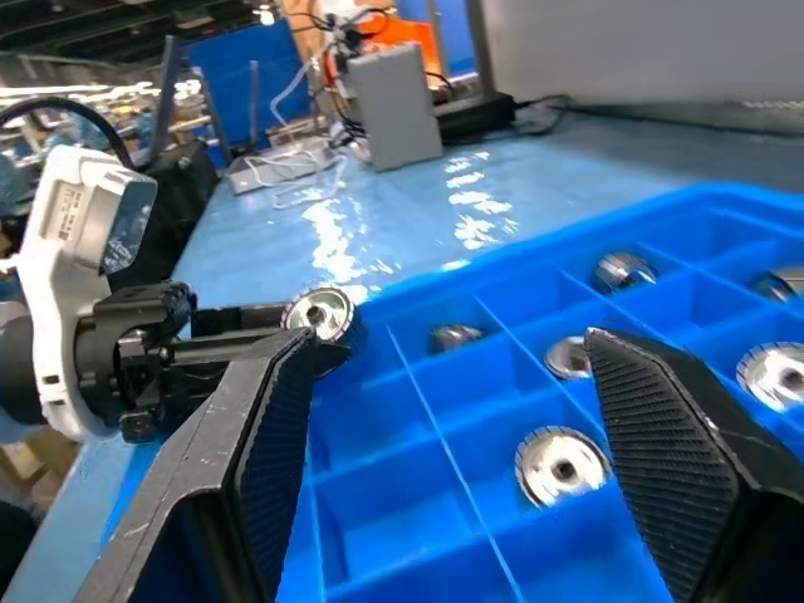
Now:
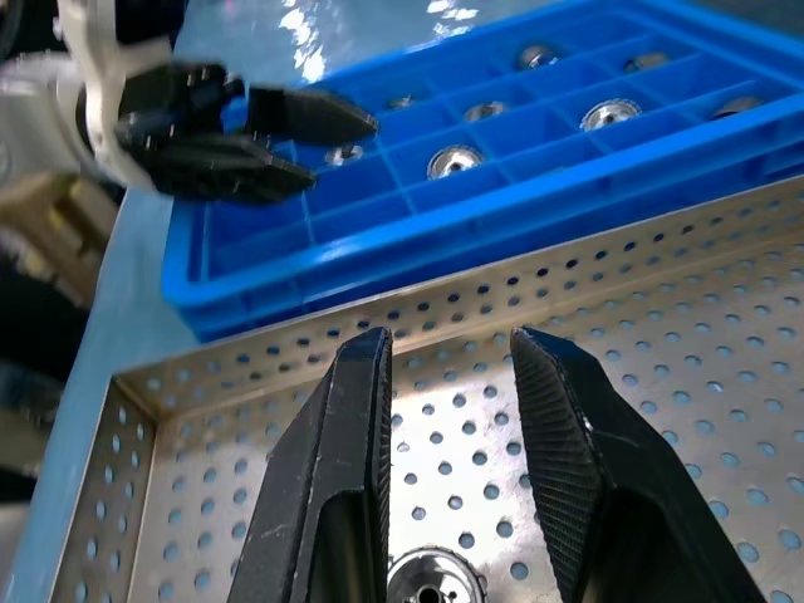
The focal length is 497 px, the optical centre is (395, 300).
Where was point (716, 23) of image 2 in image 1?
out of view
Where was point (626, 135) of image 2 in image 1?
out of view
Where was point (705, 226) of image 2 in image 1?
out of view
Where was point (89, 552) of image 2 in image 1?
out of view
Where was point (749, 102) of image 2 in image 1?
out of view
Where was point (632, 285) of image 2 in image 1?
out of view
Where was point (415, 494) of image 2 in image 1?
out of view
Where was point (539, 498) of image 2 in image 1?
on the gripper
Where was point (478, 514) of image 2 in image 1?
out of view
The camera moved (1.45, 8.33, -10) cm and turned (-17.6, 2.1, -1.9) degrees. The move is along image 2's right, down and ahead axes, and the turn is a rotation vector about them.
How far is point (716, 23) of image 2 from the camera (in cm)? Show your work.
In image 1: out of view, so can't triangulate
Estimated depth ≈ 29.8 cm
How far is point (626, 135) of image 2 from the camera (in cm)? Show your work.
In image 1: out of view, so can't triangulate
Estimated depth ≈ 26.8 cm
